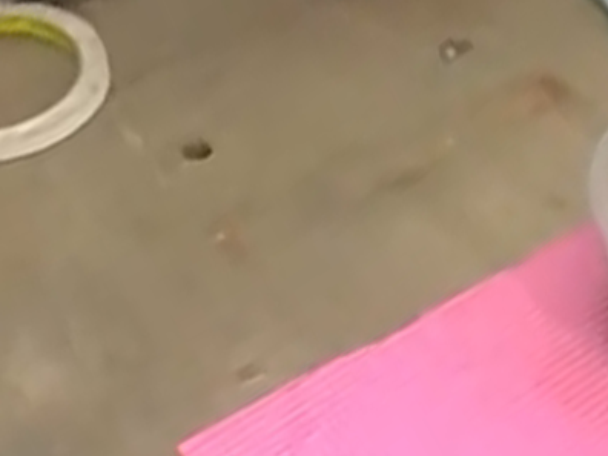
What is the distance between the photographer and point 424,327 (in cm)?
43.6

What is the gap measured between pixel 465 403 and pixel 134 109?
0.685ft

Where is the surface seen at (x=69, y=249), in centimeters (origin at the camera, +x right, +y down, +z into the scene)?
(-9.0, 0.9, 48.2)

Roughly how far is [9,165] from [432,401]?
0.687 feet

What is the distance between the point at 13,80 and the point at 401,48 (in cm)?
17.0

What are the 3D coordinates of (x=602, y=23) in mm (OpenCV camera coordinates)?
(140, -96, 577)

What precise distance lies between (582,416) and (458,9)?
0.239 meters

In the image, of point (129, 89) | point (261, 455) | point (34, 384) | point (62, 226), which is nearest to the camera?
point (261, 455)

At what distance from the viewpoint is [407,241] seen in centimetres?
48.1

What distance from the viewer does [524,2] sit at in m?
0.583

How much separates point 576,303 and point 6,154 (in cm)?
24.0

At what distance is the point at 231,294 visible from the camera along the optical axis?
0.465 m

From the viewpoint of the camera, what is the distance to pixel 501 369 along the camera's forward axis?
0.420m

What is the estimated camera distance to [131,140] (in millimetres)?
520

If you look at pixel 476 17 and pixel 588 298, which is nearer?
pixel 588 298

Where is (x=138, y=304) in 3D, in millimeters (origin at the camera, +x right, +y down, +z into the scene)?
(-61, 29, 463)

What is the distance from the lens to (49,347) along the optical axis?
453mm

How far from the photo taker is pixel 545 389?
41.3 cm

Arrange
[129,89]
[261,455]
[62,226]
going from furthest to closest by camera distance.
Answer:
[129,89]
[62,226]
[261,455]

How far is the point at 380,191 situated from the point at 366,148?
2.5 centimetres

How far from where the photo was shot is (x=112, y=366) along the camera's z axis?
1.461ft

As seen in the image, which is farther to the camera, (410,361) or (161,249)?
(161,249)

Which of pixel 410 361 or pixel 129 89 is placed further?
pixel 129 89
